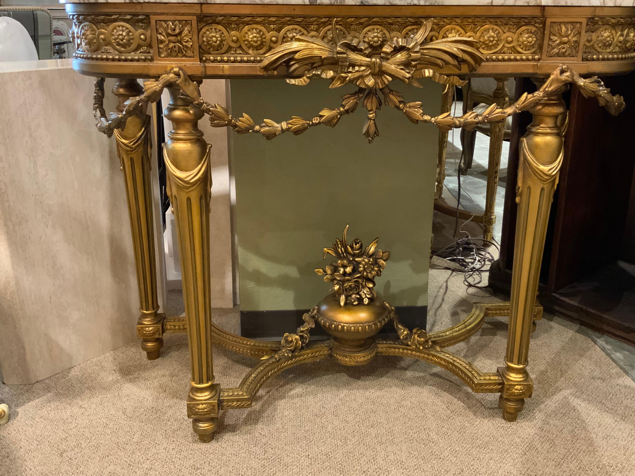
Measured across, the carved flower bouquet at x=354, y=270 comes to 16 cm.
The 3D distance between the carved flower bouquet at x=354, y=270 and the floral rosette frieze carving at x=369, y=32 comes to 64 cm.
